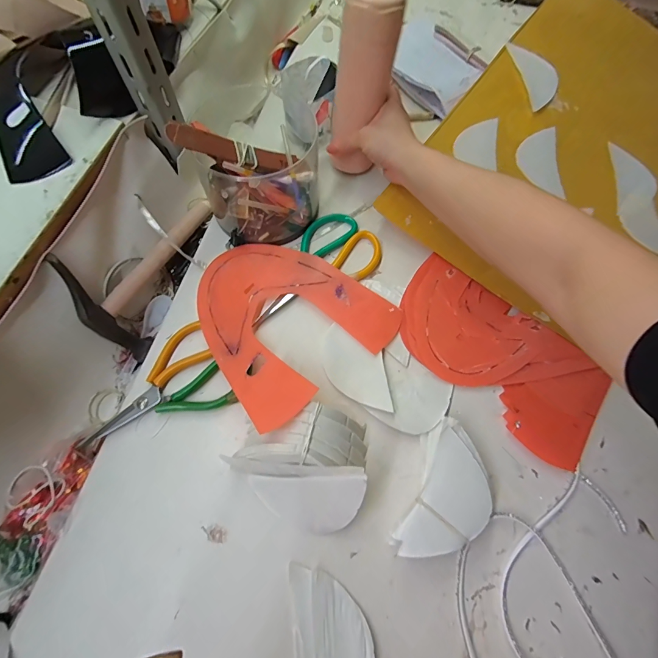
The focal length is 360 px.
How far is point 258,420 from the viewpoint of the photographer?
0.33 meters

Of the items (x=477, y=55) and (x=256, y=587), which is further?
(x=477, y=55)

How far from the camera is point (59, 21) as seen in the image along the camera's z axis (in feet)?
1.44

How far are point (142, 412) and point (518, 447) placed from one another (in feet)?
1.35

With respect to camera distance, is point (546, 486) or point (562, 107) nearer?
point (546, 486)

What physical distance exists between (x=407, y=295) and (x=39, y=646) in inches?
19.34

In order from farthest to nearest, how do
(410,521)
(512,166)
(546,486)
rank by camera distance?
(512,166) → (546,486) → (410,521)

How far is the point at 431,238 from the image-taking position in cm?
45.3

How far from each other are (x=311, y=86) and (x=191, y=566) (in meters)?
0.61

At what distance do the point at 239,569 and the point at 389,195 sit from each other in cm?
44.6

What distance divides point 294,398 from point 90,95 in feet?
1.30

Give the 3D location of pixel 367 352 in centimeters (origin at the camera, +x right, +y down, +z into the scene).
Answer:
(4.5, 2.7, 41.7)

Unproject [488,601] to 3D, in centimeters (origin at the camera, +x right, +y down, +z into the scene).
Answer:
(15.2, 25.8, 34.0)

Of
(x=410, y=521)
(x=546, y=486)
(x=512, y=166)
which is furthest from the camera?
(x=512, y=166)

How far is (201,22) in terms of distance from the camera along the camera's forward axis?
0.50 meters

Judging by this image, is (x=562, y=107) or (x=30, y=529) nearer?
(x=30, y=529)

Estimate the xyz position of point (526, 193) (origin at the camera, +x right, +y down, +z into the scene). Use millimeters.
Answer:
(174, -120, 318)

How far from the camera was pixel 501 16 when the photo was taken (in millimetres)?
671

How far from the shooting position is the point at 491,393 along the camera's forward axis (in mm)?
412

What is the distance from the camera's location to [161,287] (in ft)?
1.59

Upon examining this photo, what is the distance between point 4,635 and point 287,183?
540mm

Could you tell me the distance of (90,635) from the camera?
322 mm

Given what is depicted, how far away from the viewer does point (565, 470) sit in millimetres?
378
